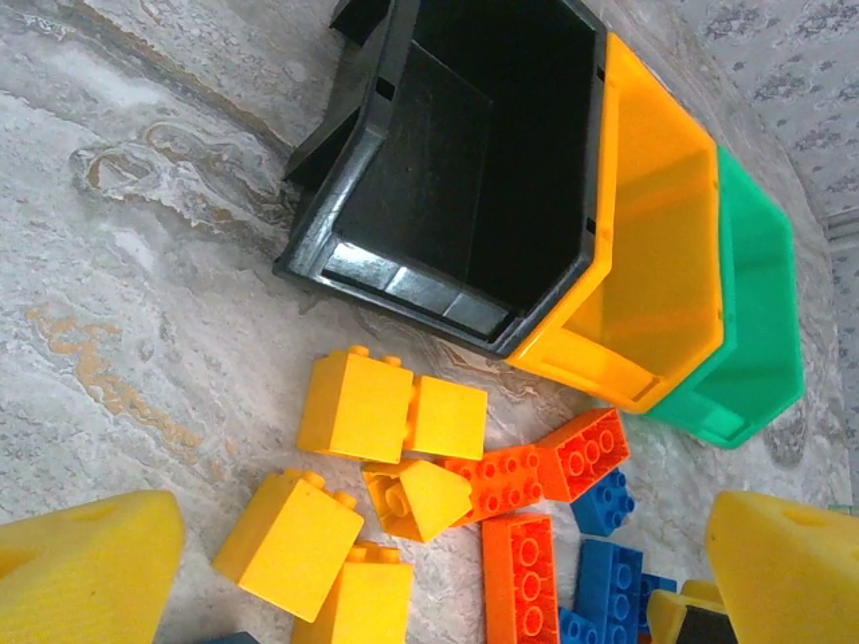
(1) To reach the small blue brick at [600, 510] starting at the yellow brick at [419, 497], which would be the wrong way to move in the image, right or left?
Solution: left
(2) If you numbered the yellow brick at [419, 497] and the yellow lego at [285, 550] from left to right, which would get number 1: the yellow lego at [285, 550] or the yellow brick at [419, 497]?
Solution: the yellow lego
(3) Would pulling the yellow lego at [285, 550] toward the small blue brick at [600, 510] mean dragging it to the right in the image?
Solution: yes
